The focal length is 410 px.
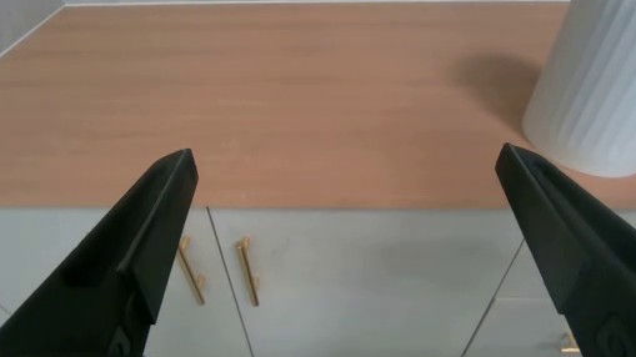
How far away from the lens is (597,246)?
0.084 metres

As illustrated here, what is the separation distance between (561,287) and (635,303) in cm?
2.4

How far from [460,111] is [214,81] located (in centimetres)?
33.5

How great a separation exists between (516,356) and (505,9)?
2.153ft

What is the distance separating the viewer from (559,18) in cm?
72.7

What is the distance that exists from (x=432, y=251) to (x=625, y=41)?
0.904ft

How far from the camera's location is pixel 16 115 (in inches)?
20.80

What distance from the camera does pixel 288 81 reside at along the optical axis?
56.8 cm

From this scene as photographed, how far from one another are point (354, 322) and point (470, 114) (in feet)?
1.161

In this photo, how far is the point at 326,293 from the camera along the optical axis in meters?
0.556

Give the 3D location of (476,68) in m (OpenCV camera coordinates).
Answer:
(0.229, -0.160, 0.587)

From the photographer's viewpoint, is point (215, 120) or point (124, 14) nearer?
point (215, 120)

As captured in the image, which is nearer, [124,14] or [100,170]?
[100,170]

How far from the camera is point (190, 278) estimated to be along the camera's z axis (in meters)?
0.503

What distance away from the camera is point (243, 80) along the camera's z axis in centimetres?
57.4

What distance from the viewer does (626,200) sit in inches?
15.71

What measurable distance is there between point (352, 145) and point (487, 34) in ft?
1.249

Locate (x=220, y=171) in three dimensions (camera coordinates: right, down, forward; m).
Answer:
(-0.105, -0.008, 0.438)

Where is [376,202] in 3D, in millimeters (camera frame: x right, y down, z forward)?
(58, 24, 404)

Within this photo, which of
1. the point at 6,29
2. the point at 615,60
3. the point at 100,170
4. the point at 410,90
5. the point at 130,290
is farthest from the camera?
the point at 6,29

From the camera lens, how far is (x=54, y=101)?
550 mm

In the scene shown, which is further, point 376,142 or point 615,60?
point 376,142

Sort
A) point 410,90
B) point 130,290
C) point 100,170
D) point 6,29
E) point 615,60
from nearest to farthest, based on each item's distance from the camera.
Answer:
point 130,290
point 615,60
point 100,170
point 410,90
point 6,29
